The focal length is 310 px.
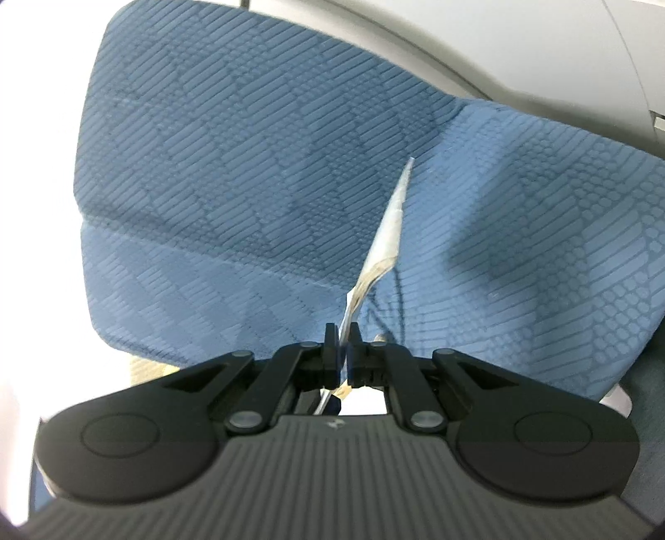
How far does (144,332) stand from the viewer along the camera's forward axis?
20.90 inches

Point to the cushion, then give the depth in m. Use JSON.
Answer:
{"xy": [208, 166], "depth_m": 0.371}

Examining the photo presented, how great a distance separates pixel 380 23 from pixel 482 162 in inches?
10.58

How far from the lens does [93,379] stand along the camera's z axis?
1668 mm

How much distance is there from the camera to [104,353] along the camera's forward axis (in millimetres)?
1602

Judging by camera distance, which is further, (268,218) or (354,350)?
(268,218)

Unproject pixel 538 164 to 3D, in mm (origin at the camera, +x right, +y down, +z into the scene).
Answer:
(204, -92, 258)

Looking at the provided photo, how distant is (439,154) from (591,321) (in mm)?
306

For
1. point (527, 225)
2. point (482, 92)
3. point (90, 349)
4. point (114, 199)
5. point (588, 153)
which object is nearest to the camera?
point (588, 153)

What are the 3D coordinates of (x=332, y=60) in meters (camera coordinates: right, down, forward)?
(-0.006, -0.243, 0.333)

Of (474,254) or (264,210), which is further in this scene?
(264,210)

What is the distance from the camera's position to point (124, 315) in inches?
19.68

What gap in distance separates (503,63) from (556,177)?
0.703 ft

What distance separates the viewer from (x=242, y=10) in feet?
0.91

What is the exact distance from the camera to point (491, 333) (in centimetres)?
28.0

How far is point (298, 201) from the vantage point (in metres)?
0.42

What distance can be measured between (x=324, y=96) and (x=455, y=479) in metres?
0.40

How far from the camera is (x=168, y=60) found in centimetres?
28.9
